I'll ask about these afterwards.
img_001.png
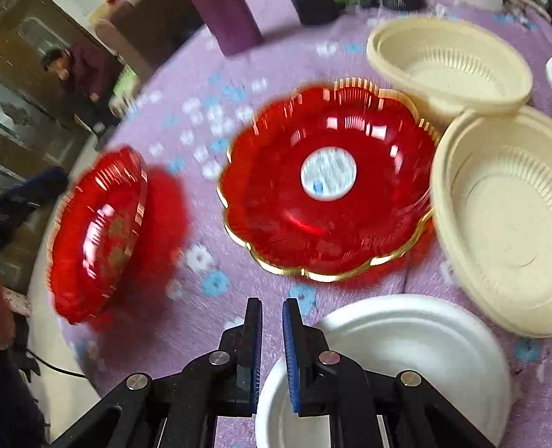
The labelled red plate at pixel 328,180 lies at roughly 196 millimeters from the camera.
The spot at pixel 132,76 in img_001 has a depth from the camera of 1444 millimeters.
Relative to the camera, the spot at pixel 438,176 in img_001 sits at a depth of 121 millimeters.
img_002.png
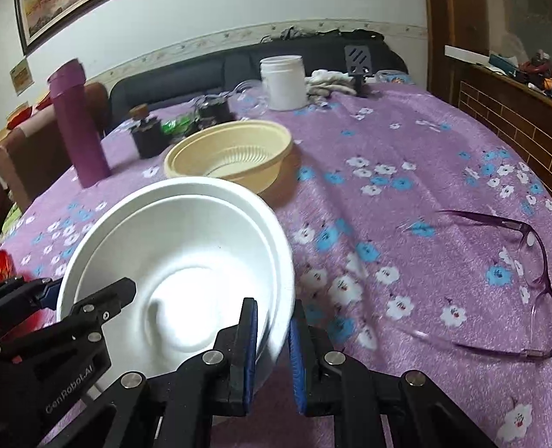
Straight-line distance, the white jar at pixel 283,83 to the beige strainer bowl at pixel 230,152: 220 millimeters.
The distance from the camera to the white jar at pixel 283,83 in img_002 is 457 millimeters.
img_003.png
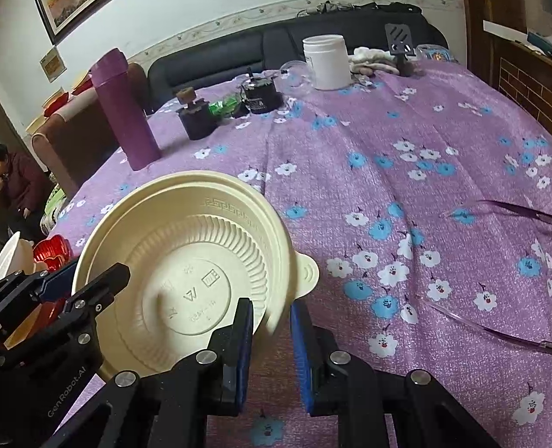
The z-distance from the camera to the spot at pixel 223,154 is 379 millimeters.
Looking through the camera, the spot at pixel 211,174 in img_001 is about 245 millimeters away.
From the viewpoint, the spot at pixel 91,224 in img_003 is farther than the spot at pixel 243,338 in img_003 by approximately 268 millimeters.
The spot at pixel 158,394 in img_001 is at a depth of 61 millimeters.
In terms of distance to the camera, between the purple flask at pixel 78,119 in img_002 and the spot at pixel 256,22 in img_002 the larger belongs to the spot at pixel 256,22 in img_002.
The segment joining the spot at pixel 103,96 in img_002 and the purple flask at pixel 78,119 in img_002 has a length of 1687 millimeters.
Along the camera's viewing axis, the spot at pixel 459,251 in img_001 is 106 millimeters out.
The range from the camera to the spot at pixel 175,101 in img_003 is 697 millimeters.
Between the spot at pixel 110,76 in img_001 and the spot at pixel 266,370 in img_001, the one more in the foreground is the spot at pixel 266,370 in img_001.
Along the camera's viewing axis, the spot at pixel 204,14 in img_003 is 1308 millimeters out.
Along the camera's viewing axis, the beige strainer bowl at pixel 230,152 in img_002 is 345 millimeters out.
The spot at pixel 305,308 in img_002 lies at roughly 177 millimeters from the camera.
